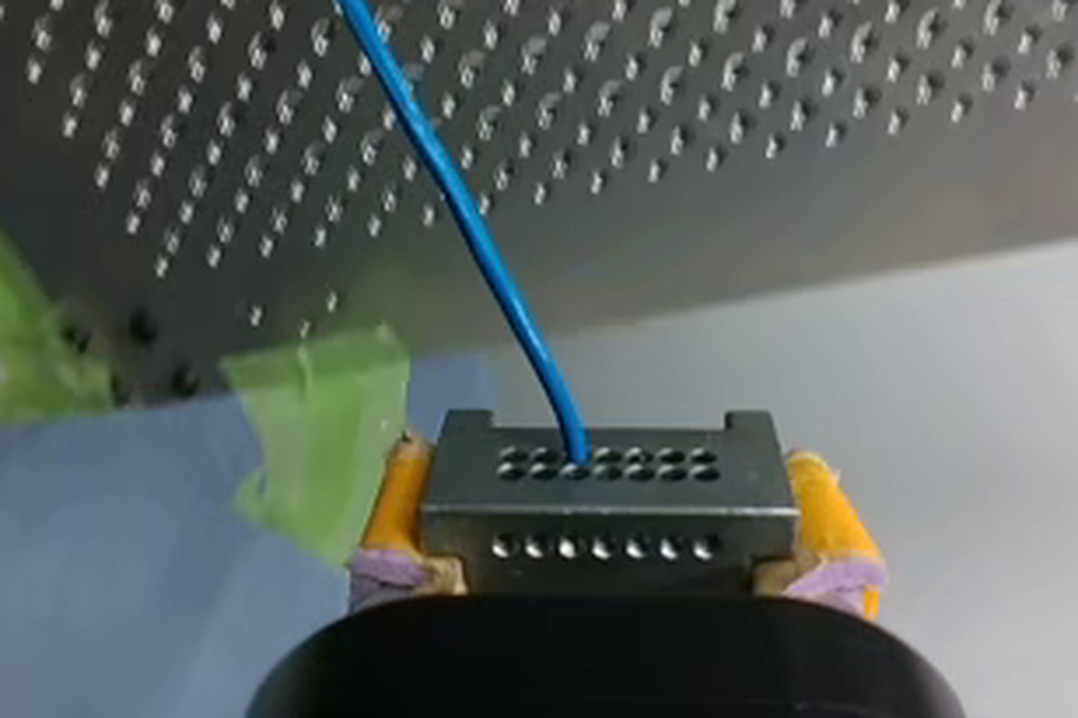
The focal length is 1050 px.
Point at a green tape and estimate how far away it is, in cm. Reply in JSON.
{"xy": [320, 390], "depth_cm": 42.9}
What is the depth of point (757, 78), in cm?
33.6
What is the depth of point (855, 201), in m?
0.371
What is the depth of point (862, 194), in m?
0.369
